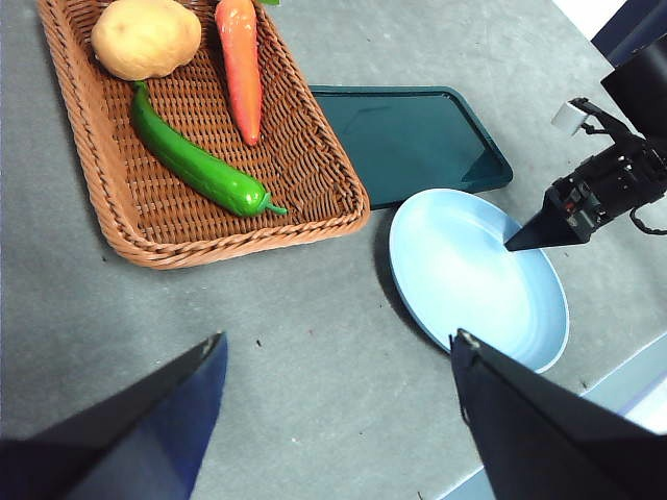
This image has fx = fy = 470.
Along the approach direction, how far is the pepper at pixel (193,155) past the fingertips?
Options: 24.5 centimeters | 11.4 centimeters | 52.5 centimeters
24.5 centimeters
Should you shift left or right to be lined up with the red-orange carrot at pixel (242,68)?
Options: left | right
left
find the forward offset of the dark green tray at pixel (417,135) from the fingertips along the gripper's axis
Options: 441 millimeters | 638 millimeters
441 millimeters
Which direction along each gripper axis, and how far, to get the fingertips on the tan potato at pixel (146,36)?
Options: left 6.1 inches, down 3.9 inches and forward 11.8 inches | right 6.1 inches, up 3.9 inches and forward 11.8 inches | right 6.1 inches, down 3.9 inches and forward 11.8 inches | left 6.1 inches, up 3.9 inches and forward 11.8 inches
left 6.1 inches, up 3.9 inches and forward 11.8 inches
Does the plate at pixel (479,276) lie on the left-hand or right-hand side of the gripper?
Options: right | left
right
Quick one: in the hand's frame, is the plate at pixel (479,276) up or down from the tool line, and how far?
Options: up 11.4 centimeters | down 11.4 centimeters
down 11.4 centimeters
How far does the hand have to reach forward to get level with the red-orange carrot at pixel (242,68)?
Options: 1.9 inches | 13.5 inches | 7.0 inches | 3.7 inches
13.5 inches
